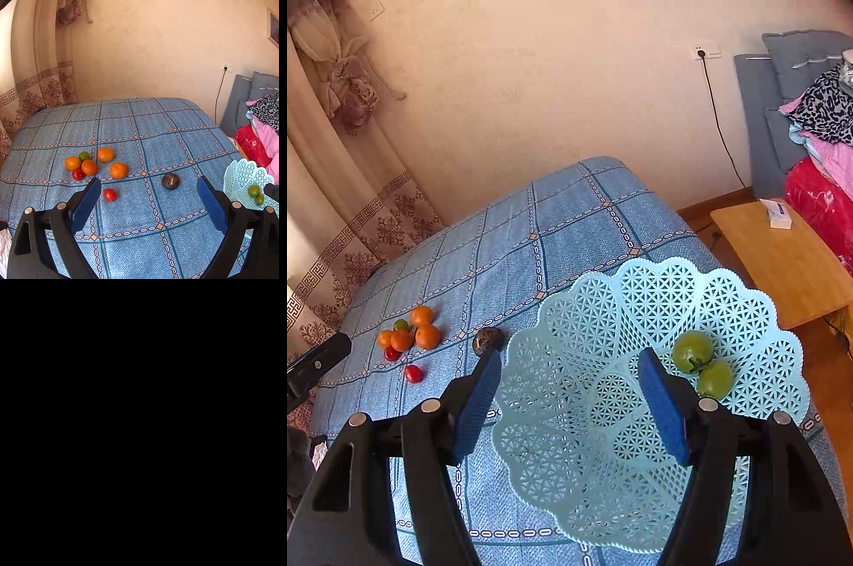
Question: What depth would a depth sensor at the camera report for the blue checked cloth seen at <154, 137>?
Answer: I'd estimate 0.39 m.

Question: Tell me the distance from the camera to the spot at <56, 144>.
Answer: Around 0.35 m.

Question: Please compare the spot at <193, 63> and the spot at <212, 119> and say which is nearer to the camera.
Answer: The spot at <193, 63> is the nearer one.

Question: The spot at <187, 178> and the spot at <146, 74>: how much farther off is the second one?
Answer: My estimate is 0.80 m.

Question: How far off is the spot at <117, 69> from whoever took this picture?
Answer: 1.03 m.

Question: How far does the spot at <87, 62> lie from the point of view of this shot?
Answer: I'd estimate 0.94 m.

